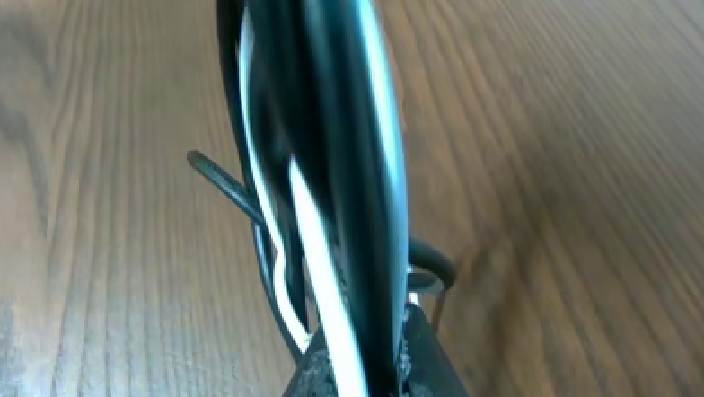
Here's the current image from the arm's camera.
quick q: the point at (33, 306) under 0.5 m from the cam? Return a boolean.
True
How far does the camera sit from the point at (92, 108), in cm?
32.8 cm
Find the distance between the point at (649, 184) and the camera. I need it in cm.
28.2 cm
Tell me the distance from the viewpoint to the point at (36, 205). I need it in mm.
290 mm
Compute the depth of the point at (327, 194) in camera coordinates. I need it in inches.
2.7 in
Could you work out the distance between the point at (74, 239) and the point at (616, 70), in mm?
304 mm
